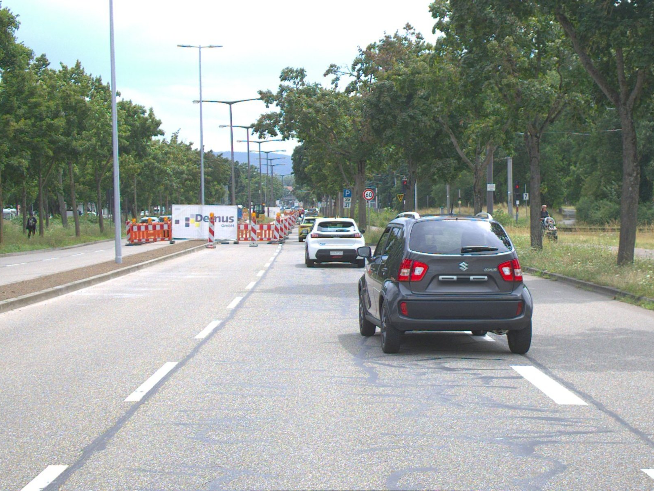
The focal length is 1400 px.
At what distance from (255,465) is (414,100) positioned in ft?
185

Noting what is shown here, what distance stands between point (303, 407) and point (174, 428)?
1.46 meters

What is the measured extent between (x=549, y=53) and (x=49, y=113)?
2841 centimetres

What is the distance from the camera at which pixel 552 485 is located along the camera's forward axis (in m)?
7.99

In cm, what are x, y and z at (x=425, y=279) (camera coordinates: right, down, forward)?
(103, 36, 1465)

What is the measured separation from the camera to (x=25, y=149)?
6632 centimetres

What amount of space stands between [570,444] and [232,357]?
241 inches

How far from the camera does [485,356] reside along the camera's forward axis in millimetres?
15514

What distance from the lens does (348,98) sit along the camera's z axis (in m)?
76.6

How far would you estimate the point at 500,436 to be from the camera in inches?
385

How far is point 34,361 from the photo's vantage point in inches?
576

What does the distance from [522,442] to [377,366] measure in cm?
497

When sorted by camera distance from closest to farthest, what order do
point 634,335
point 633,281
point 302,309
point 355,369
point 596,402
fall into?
point 596,402 < point 355,369 < point 634,335 < point 302,309 < point 633,281

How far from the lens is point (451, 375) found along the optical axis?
1356 centimetres

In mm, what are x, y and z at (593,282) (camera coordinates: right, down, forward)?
(5802, 790, 30415)

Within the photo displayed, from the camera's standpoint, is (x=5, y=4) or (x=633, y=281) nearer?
(x=633, y=281)

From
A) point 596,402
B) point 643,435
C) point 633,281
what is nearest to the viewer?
point 643,435

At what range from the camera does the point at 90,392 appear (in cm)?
1201

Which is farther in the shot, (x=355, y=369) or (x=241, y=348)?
(x=241, y=348)

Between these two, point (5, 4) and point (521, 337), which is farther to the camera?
point (5, 4)

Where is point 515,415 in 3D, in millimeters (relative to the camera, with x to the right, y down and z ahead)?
(1461, 1311, 10827)

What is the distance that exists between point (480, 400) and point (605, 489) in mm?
3846

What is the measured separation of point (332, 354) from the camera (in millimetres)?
15624
